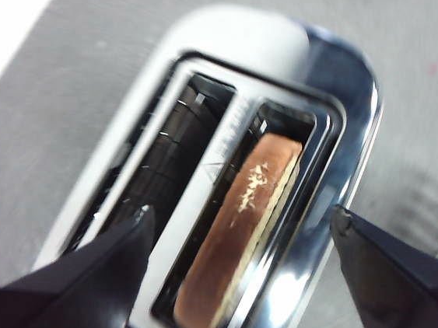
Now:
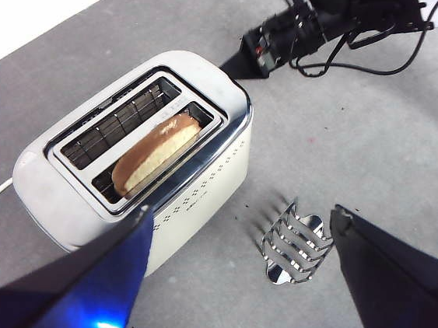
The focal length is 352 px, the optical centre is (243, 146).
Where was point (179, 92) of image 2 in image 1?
[231, 89]
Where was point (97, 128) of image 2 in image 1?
[128, 200]
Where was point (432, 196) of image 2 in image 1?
out of view
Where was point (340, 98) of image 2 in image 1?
out of view
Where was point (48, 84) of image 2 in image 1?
[47, 116]
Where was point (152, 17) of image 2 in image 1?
out of view
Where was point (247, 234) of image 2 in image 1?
hidden
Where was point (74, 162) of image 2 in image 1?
hidden
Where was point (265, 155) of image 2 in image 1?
hidden
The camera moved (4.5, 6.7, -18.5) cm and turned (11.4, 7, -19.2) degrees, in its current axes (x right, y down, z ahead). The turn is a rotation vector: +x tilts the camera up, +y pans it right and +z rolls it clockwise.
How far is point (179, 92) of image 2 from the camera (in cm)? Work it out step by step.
In image 1: (231, 89)
Lens distortion: small
With the camera's turn undone = (231, 89) rotated by (-11.4, -7, 19.2) degrees = (196, 150)
Parallax in y = 150 - 92 = 58 px
Pixels from centre = 150 - 146 = 4 px
Depth = (focal length * move down - pixels from centre * move ahead) / parallax = (352 * 6.7 - 4 * (-18.5)) / 58 = (2358.4 - (-74)) / 58 = 2432.4 / 58 = 41.9 cm
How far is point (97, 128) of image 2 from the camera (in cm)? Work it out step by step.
In image 1: (128, 200)
Lens distortion: small
With the camera's turn undone = (128, 200) rotated by (-11.4, -7, 19.2) degrees = (48, 225)
Parallax in y = 225 - 128 = 97 px
Pixels from centre = 225 - 146 = 79 px
Depth = (focal length * move down - pixels from centre * move ahead) / parallax = (352 * 6.7 - 79 * (-18.5)) / 97 = (2358.4 - (-1461.5)) / 97 = 3819.9 / 97 = 39.4 cm
